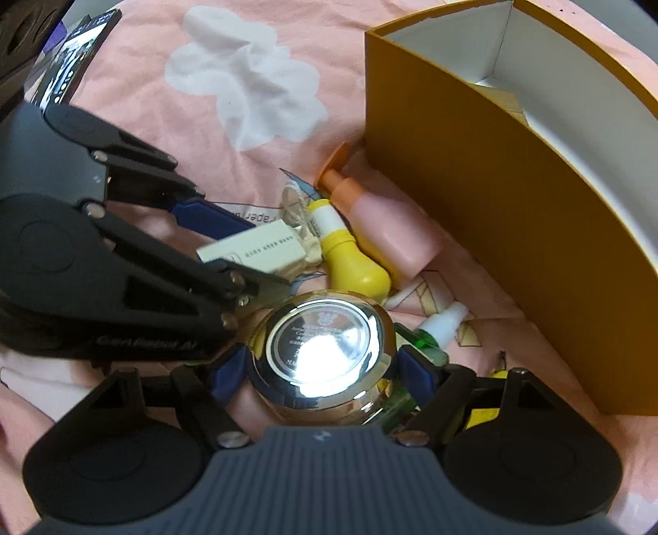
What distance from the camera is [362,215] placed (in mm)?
196

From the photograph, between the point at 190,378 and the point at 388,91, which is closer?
the point at 190,378

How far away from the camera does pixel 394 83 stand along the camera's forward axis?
141 millimetres

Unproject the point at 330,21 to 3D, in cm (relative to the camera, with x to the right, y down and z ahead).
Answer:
(0.6, -22.9, 20.6)

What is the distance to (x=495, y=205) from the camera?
14.5 centimetres

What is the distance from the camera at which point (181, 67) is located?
0.174m

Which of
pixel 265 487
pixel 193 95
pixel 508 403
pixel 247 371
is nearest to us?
pixel 265 487

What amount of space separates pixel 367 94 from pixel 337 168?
6.3 centimetres

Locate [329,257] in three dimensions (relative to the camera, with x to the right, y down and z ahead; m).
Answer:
(0.003, -0.013, 0.200)

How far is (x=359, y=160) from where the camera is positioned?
0.230m

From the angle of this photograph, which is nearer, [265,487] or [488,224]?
[265,487]

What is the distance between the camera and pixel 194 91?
0.177 metres

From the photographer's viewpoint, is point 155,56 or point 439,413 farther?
point 155,56

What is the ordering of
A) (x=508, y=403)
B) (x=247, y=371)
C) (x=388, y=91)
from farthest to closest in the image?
1. (x=388, y=91)
2. (x=247, y=371)
3. (x=508, y=403)

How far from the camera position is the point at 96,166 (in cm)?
9.4

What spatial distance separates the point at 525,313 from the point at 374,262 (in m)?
0.115

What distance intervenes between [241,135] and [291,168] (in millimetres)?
45

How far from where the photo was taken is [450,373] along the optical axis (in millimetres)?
91

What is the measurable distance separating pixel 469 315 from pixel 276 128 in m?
0.184

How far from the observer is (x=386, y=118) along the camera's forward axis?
0.561ft

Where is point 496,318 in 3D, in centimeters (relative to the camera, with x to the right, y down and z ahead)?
(11.9, 2.8, 18.8)

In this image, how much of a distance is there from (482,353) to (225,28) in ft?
1.031

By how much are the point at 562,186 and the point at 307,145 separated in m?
0.160
